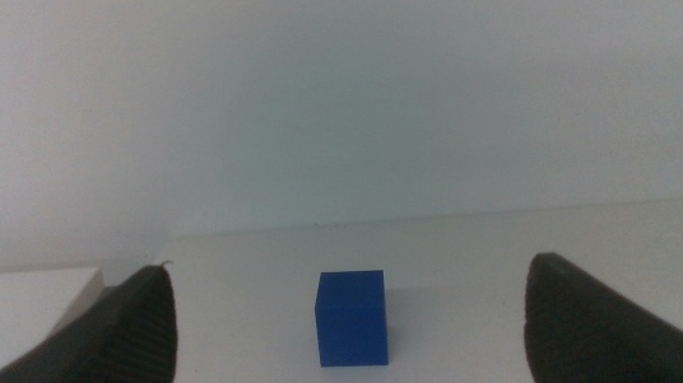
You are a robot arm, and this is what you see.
Forward distance along the approach axis, fingertips to the blue cube?
Answer:
243 mm
Which way to the blue cube from the tool tip, left or right?
Answer:
right
The blue cube relative to the end effector axis, up/down, as seen from the wrist camera?
Answer:
down by 185 mm
